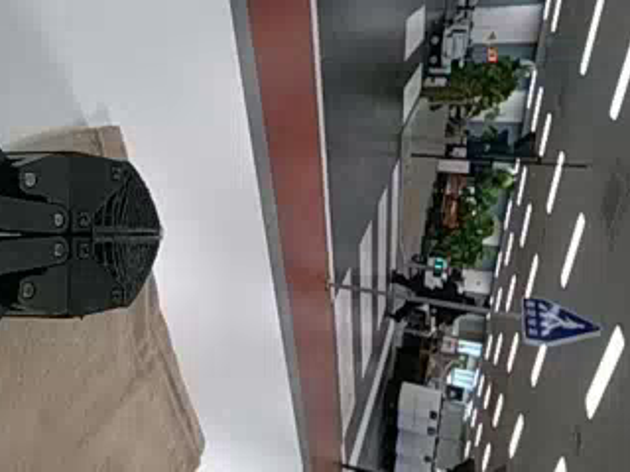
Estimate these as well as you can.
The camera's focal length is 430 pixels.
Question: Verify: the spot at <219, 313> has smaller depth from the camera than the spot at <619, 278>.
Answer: Yep.

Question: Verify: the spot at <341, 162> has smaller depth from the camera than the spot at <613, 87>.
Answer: Yep.

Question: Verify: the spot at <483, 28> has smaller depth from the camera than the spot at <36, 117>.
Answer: Nope.

